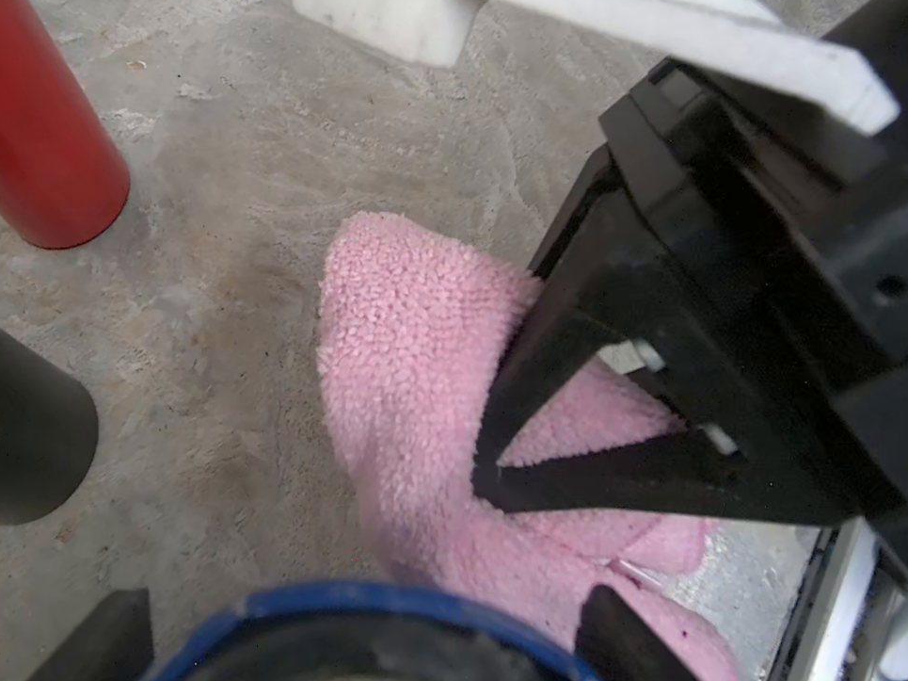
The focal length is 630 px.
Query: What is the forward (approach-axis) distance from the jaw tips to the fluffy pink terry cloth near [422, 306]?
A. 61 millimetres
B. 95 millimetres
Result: A
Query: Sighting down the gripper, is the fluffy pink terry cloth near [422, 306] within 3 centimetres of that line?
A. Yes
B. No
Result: A
